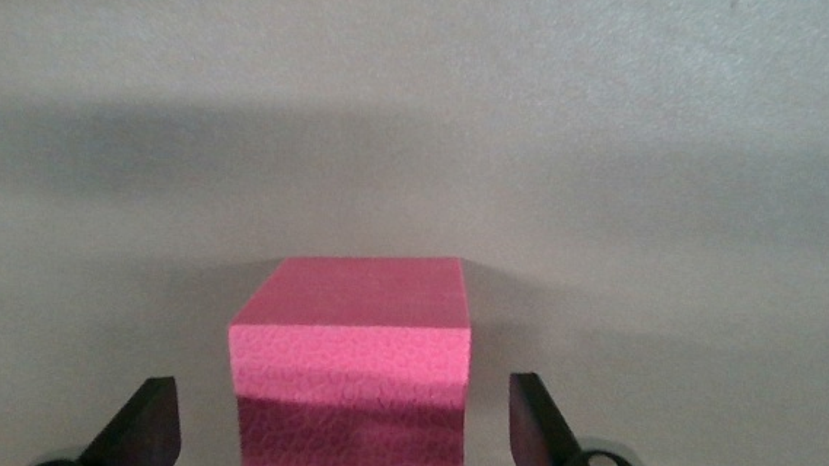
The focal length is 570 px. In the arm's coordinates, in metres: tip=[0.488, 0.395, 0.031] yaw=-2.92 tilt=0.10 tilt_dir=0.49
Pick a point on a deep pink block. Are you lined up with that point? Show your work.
Deep pink block: at (351, 347)
Spot straight below the gripper: (345, 383)
Offset right in the picture ~ 0.006 m
Offset up in the picture ~ 0.022 m
Picture right, in the arm's axes = (cos(yaw), sin(yaw)) = (cos(-2.92), sin(-2.92)) = (-0.976, -0.220)
Picture up, in the arm's axes = (-sin(yaw), cos(yaw)) = (0.220, -0.976)
Move = offset right * picture right + offset up * picture up = 0.006 * (-0.976, -0.220) + 0.022 * (0.220, -0.976) = (-0.001, -0.023) m
Goal = tip + move = (0.488, 0.395) + (-0.001, -0.023) = (0.487, 0.372) m
Length of the move = sqrt((-0.001)**2 + (-0.023)**2) = 0.023 m
Lined up (within 0.02 m)? 0.023 >= 0.02, so no
